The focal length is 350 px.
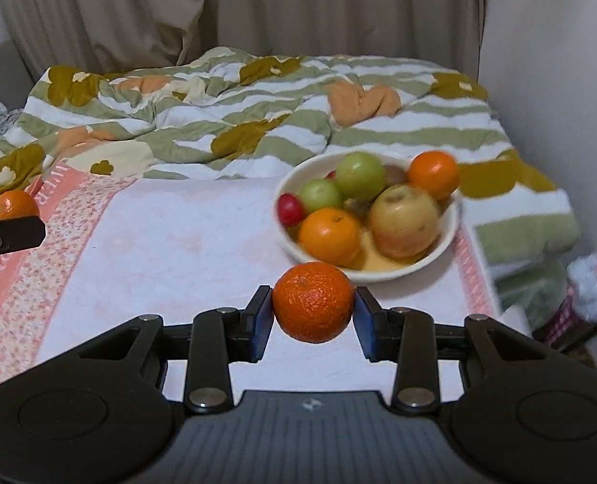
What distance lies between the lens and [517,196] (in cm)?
52.2

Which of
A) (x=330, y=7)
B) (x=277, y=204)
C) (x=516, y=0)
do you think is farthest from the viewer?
(x=330, y=7)

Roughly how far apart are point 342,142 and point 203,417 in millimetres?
846

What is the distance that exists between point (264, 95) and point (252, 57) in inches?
14.49

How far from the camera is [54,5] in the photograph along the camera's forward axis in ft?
3.423

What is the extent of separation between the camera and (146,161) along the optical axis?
82.4 cm

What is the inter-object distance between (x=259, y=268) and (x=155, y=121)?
2.706 ft

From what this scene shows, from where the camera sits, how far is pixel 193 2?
1070 millimetres

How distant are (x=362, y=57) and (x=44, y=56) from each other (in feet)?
4.911

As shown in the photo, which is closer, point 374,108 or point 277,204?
point 277,204

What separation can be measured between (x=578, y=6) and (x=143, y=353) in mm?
1007

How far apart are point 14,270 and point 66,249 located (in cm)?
9.9

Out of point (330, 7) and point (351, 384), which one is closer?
point (351, 384)

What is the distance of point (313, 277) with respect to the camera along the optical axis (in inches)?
5.24

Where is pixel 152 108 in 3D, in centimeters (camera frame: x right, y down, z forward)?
(-45.6, -40.3, 97.7)

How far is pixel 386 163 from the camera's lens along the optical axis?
0.430 metres

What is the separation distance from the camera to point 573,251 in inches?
28.32

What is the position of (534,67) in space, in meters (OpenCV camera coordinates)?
(0.696, -0.499, 0.785)

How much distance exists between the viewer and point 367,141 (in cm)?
83.8

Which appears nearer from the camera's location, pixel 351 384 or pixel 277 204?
pixel 351 384

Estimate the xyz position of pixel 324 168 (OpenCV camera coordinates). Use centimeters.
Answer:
(3.3, -9.1, 43.4)

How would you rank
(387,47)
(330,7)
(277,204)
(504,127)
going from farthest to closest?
(387,47) → (330,7) → (504,127) → (277,204)

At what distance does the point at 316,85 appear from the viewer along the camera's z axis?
1.026 metres
